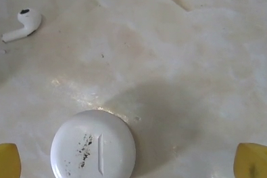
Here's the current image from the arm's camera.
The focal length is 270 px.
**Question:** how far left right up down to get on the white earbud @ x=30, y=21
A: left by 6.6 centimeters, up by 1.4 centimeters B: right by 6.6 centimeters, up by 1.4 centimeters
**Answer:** A: left by 6.6 centimeters, up by 1.4 centimeters

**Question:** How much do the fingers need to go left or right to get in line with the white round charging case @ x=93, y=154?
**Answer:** left by 1.8 centimeters

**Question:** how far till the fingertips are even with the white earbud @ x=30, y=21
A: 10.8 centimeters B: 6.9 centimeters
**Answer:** A: 10.8 centimeters

